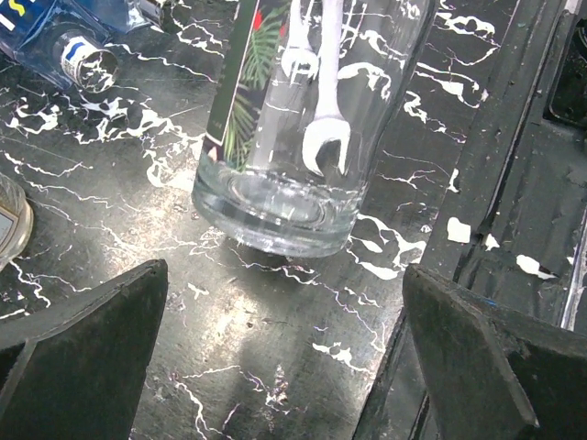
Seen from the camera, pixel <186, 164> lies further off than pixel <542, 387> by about 24cm.
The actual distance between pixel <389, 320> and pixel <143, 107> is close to 26cm.
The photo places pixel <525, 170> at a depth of 32cm.
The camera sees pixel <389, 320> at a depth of 27cm.
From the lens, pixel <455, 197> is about 31cm away.
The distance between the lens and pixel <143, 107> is 33cm.
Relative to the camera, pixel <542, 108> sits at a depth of 34cm.
